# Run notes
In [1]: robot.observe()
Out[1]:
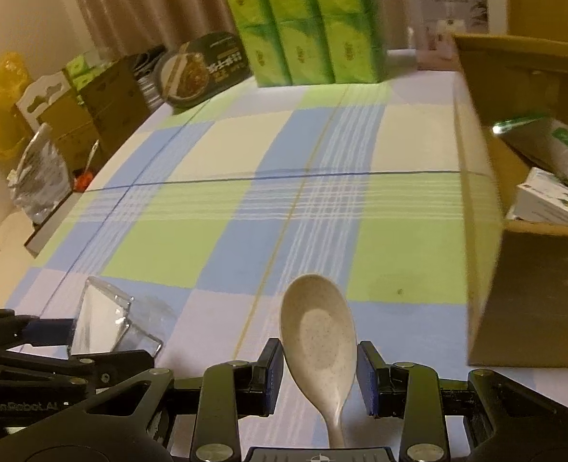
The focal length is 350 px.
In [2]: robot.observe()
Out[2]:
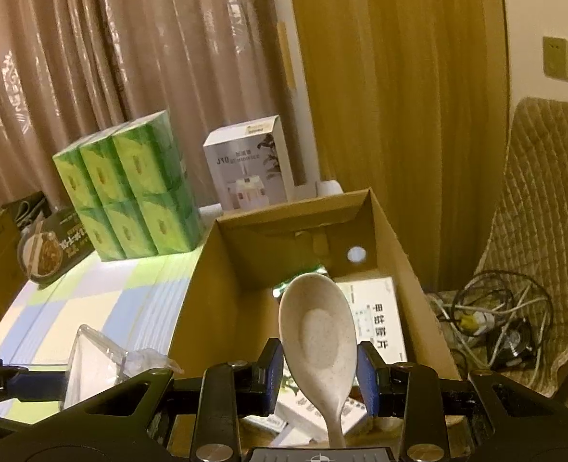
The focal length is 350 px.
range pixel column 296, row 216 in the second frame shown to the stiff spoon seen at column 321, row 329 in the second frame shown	13.0 inches
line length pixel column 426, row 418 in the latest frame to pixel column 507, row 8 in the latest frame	36.6 inches
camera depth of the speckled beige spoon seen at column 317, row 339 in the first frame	5.4 inches
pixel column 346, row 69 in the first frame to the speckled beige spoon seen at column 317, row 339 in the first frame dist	21.4 inches
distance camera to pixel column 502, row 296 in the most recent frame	28.9 inches
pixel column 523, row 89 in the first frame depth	13.4 inches
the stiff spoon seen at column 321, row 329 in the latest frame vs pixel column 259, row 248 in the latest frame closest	the stiff spoon seen at column 321, row 329 in the latest frame
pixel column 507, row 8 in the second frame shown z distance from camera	23.9 inches
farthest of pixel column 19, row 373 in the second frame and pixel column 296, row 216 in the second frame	pixel column 296, row 216 in the second frame
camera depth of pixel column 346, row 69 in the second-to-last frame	22.3 inches
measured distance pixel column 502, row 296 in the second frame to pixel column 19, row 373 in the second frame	35.2 inches
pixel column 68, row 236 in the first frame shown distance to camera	19.0 inches
